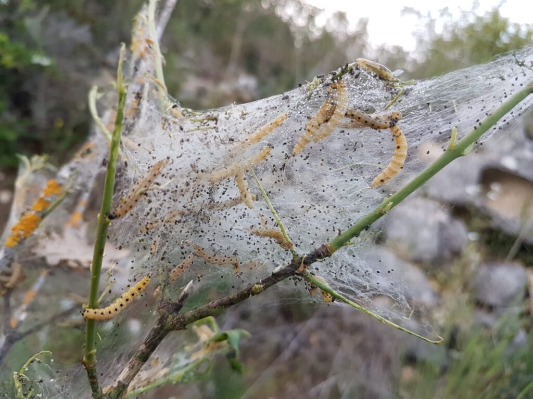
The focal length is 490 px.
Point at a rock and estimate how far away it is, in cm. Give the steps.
Location: (424, 230)
Edges: (385, 220), (466, 242)
Size in pixels = sqrt((466 - 385)^2 + (242 - 220)^2) = 84 px
True size ≈ 15.2 cm
Depth = focal length * true size / size in pixels = 490 * 15.2 / 84 = 88.7 cm
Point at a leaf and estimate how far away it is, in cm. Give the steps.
Location: (233, 345)
Edges: (228, 330), (239, 372)
Size in pixels = sqrt((239 - 228)^2 + (372 - 330)^2) = 43 px
True size ≈ 1.7 cm
Depth = focal length * true size / size in pixels = 490 * 1.7 / 43 = 19.4 cm
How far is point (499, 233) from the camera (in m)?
0.910
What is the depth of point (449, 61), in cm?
91.2
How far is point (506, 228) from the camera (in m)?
0.903
